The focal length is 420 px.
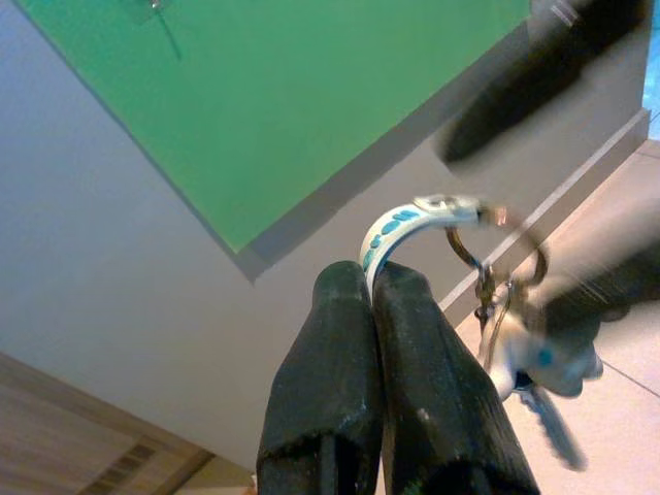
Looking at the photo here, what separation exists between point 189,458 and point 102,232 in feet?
2.075

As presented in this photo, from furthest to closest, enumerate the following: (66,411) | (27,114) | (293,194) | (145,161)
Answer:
1. (66,411)
2. (293,194)
3. (145,161)
4. (27,114)

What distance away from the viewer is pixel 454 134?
0.519 feet

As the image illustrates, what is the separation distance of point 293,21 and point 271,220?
0.246 m

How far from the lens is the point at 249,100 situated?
1.605ft

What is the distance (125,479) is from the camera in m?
0.842

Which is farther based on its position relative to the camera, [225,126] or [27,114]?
[225,126]

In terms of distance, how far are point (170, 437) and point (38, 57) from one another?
0.732 meters

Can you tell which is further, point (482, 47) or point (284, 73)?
point (482, 47)

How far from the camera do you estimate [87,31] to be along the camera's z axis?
1.263ft

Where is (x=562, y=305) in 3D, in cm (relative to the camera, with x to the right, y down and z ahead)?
(6.0, 1.4, 10.8)

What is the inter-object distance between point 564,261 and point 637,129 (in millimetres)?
1146

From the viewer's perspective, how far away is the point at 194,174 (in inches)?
19.49

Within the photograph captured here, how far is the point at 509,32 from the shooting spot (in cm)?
65.0

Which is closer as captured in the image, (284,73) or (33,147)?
(33,147)

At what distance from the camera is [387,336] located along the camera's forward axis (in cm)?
6.9

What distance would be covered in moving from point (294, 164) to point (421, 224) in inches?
18.83

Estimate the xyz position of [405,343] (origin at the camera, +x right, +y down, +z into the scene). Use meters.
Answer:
(0.012, 0.014, 0.065)

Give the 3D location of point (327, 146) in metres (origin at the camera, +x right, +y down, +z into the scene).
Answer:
(-0.002, -0.144, 0.572)

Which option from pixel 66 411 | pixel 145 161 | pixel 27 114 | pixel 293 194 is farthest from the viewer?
pixel 66 411

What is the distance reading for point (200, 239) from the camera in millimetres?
547

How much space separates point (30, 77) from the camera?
1.260ft

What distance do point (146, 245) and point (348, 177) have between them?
29.4cm
